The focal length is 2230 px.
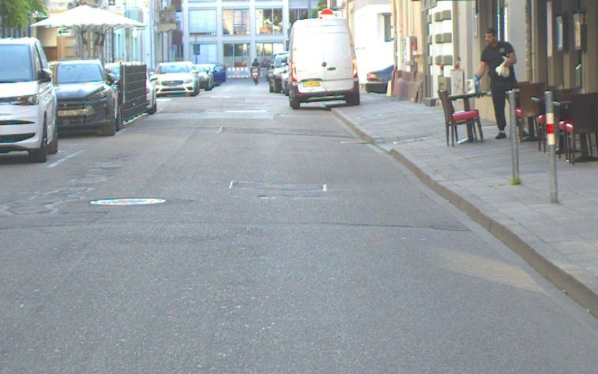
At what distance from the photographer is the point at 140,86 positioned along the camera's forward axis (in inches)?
2055

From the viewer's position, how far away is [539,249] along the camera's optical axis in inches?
693

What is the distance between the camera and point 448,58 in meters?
60.3

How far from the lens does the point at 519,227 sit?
19398 mm

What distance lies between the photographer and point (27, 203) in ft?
75.2

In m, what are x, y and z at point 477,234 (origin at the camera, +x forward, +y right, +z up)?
(18.69, 1.49, -0.39)

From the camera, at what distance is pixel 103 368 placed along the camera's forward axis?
1074 centimetres

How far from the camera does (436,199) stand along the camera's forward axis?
75.7 feet

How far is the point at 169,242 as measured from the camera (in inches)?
692

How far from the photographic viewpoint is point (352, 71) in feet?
215
